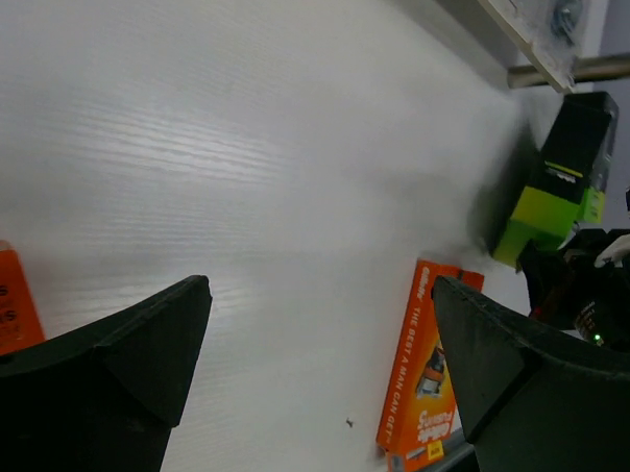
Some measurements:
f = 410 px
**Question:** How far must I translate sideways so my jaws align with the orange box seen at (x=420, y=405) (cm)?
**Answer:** right: 8.3cm

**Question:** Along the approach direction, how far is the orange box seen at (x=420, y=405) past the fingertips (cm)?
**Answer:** 3.3cm

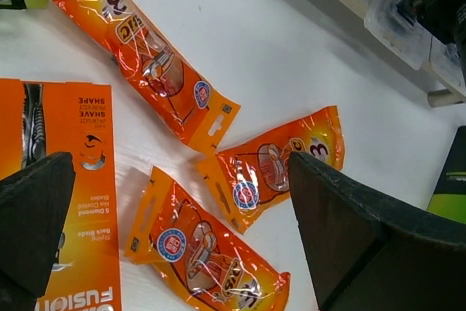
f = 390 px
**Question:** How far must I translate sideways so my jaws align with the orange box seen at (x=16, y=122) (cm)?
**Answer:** left: 11.2cm

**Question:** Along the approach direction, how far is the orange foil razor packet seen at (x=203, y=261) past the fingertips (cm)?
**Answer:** 3.0cm

